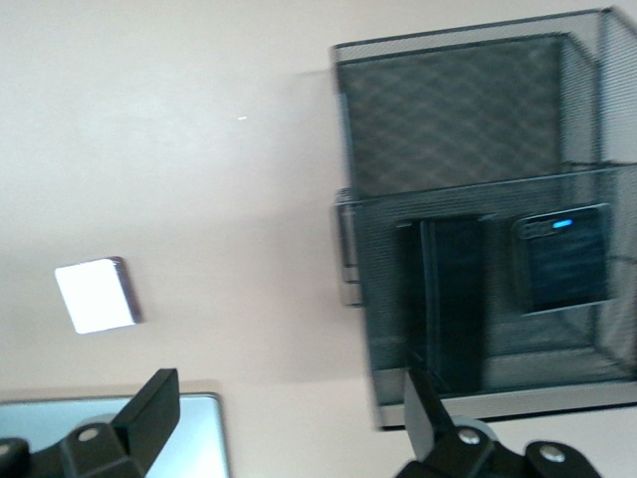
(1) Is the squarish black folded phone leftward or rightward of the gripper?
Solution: right
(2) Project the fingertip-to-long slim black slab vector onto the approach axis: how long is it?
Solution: 16.9 centimetres
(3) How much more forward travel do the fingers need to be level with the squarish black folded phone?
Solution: 15.2 centimetres
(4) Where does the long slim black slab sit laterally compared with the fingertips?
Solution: right by 12.7 centimetres
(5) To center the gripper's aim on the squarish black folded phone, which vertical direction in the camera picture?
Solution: up
